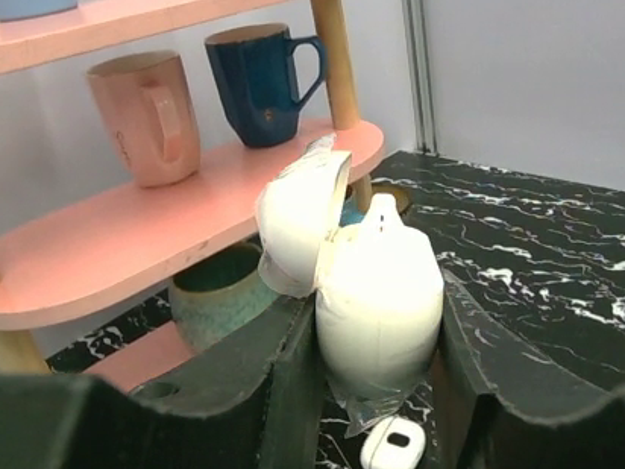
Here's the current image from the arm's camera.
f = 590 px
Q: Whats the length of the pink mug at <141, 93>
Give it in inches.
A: 4.6
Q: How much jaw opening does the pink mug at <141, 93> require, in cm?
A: 7.5
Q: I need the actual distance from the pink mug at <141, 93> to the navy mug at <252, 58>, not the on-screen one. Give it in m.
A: 0.110
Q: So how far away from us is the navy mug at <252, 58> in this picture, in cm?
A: 55.5
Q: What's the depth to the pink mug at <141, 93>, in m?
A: 0.493
